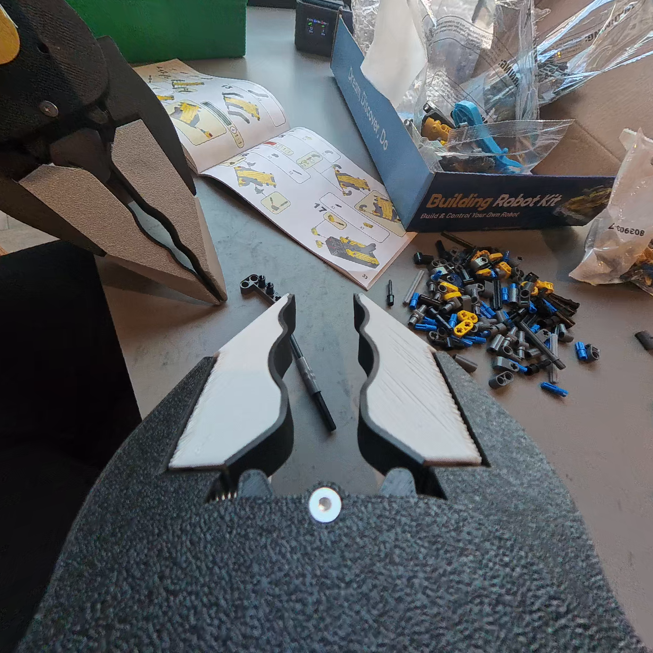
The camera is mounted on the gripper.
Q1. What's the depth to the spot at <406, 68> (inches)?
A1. Approximately 9.3 in.

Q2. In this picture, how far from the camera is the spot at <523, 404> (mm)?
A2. Approximately 193 mm.

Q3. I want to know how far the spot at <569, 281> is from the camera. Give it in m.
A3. Approximately 0.267 m.

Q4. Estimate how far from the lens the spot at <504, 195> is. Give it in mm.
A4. Approximately 242 mm.

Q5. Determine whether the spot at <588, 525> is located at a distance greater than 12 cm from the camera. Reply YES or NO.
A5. YES.

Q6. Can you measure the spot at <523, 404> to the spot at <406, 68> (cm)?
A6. Approximately 28.3 cm.

